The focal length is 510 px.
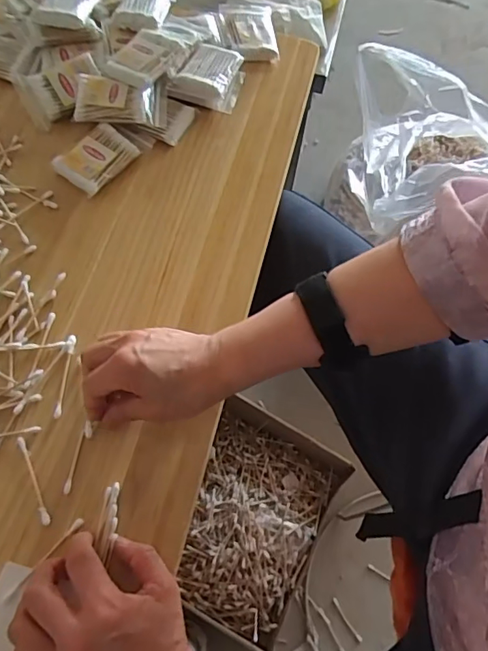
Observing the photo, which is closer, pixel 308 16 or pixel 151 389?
pixel 151 389

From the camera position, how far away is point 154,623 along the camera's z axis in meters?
0.337

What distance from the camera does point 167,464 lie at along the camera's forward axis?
42.5cm

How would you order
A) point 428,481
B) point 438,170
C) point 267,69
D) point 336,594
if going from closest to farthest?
point 428,481
point 267,69
point 438,170
point 336,594

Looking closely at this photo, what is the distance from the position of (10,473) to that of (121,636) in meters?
0.157

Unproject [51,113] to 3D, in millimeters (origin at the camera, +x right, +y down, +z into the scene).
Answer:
(-207, -228, 550)

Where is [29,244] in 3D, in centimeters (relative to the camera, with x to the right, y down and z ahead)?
(-20.6, -7.7, 49.1)

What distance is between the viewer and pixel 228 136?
0.573m

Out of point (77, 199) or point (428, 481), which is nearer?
point (428, 481)

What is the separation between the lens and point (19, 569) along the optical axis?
38.0cm

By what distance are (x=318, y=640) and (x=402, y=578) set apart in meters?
0.431

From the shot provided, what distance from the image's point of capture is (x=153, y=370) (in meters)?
0.370

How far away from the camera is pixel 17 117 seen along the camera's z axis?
553mm

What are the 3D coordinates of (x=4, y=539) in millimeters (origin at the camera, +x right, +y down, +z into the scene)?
(-182, 163, 389)

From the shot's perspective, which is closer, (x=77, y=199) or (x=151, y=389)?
(x=151, y=389)

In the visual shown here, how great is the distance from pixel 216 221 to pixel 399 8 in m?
1.237

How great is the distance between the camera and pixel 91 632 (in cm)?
31.9

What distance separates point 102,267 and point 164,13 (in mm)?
324

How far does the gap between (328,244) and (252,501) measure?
1.583 feet

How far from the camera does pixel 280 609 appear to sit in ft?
2.563

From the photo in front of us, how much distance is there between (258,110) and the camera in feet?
1.965

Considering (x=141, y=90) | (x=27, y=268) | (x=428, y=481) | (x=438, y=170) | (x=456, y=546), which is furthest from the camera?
(x=438, y=170)

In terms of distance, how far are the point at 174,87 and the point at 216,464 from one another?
598 millimetres
